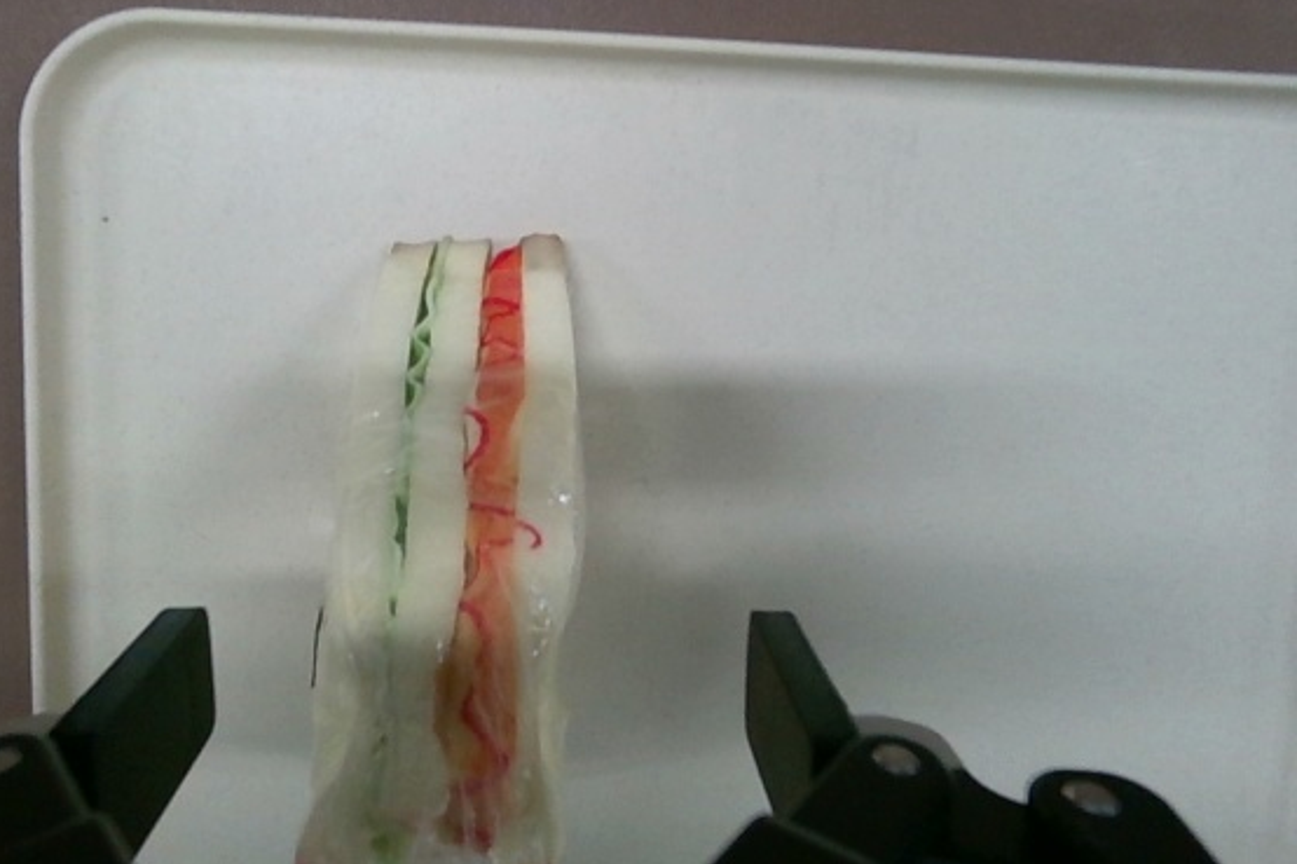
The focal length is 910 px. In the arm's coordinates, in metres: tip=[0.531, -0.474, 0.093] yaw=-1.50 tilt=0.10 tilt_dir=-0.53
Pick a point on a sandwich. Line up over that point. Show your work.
Sandwich: at (455, 556)
Spot straight below the gripper: (486, 623)
Gap right in the picture ≈ -0.006 m
Gap up in the picture ≈ 0.010 m
Picture right, in the arm's axes = (cos(yaw), sin(yaw)) = (cos(-1.50), sin(-1.50)) = (0.071, -0.997)
Picture up, in the arm's axes = (-sin(yaw), cos(yaw)) = (0.997, 0.071)
Move = gap right × picture right + gap up × picture up = -0.006 × (0.071, -0.997) + 0.010 × (0.997, 0.071) = (0.010, 0.007) m
New position = tip + move = (0.531, -0.474) + (0.010, 0.007) = (0.541, -0.467) m
Distance to move = √(0.010² + 0.007²) = 0.012 m
Already lined up (within 0.02 m)? 0.012 < 0.02, so yes
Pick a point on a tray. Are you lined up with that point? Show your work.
Tray: at (923, 298)
Spot straight below the gripper: (486, 623)
Gap right in the picture ≈ 0.122 m
Gap up in the picture ≈ 0.053 m
Picture right, in the arm's axes = (cos(yaw), sin(yaw)) = (cos(-1.50), sin(-1.50)) = (0.071, -0.997)
Picture up, in the arm's axes = (-sin(yaw), cos(yaw)) = (0.997, 0.071)
Move = gap right × picture right + gap up × picture up = 0.122 × (0.071, -0.997) + 0.053 × (0.997, 0.071) = (0.062, -0.118) m
New position = tip + move = (0.531, -0.474) + (0.062, -0.118) = (0.593, -0.592) m
Distance to move = √(0.062² + (-0.118)²) = 0.133 m
Lined up (within 0.02 m)? 0.133 ≥ 0.02, so no
